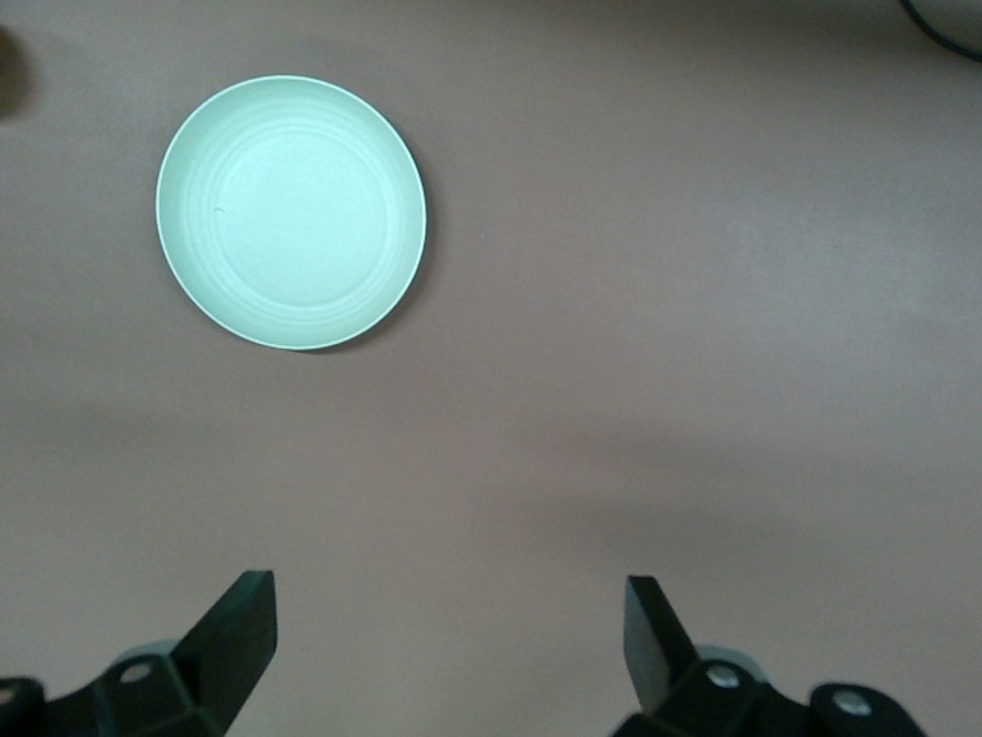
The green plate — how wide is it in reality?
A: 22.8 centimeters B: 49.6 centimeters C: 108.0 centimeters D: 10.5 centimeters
A
